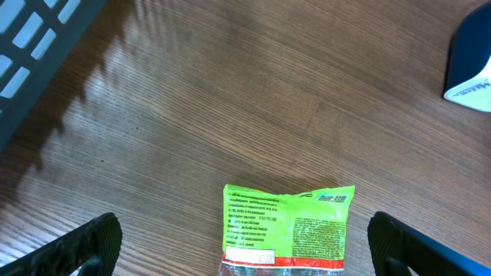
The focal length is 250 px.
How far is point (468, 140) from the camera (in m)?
0.325
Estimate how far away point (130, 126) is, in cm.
24.8
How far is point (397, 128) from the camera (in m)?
0.307
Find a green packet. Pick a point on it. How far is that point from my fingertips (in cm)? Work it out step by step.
Where the fingertips would meet: pixel (244, 226), depth ~ 9.5 cm
Green packet: pixel (285, 228), depth ~ 24.4 cm
Forward = object depth - fingertip depth = 24.4 - 9.5 = 14.9 cm
Right of the fingertips ~ 3.9 cm
Down from the fingertips ~ 5.5 cm
Total distance = sqrt(forward**2 + right**2 + down**2) = sqrt(14.9**2 + 3.9**2 + 5.5**2) = 16.4 cm
